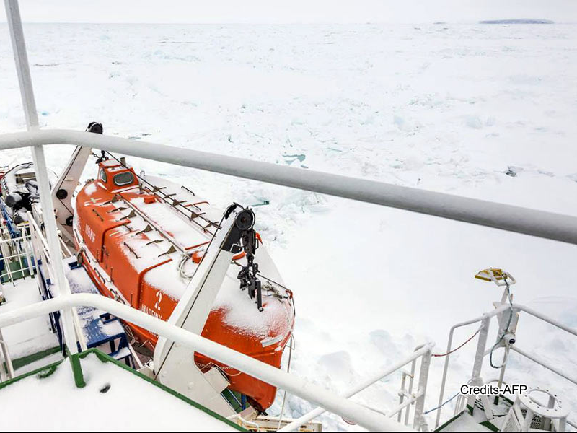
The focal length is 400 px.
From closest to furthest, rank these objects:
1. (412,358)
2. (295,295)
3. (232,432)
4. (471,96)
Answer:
(232,432)
(412,358)
(295,295)
(471,96)

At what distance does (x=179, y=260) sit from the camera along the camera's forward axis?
4192mm

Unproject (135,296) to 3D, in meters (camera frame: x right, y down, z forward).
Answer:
(-1.67, 0.87, 4.30)

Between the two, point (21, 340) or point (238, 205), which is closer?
point (238, 205)

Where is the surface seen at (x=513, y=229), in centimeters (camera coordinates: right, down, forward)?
(28, 2, 51)

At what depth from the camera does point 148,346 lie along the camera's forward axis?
15.6ft

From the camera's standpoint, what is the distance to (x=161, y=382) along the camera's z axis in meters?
3.30

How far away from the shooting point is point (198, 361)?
3.78 meters

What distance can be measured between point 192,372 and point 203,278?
0.88m

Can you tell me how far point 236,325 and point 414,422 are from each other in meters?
1.88

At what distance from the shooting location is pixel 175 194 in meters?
5.76

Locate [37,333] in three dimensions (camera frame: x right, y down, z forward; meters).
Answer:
(-2.86, 1.34, 4.45)

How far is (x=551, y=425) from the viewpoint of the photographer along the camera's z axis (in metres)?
1.66

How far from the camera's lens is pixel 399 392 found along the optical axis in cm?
240

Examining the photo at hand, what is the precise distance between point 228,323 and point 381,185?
11.3 feet

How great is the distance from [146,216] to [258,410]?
2.74m

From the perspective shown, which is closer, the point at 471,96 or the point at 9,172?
the point at 9,172

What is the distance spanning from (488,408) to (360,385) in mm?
738

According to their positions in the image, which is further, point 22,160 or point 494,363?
point 22,160

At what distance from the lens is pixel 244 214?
3.13 m

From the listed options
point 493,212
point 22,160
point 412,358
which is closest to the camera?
point 493,212

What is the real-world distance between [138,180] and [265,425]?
161 inches

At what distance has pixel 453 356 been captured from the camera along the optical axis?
7499mm
